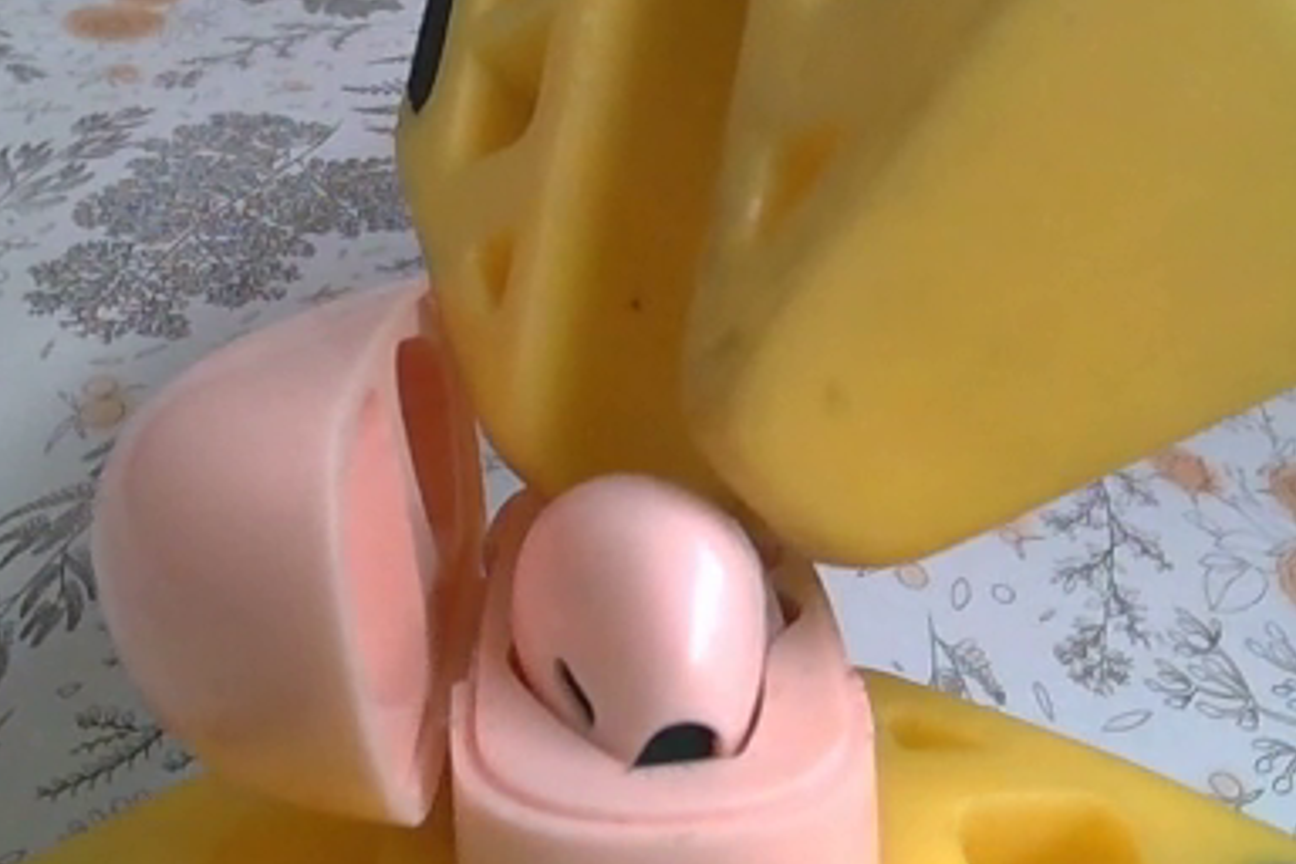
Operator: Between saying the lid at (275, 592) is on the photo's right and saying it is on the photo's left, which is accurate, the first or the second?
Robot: The second
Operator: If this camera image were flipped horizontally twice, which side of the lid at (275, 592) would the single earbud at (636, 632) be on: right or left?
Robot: Right
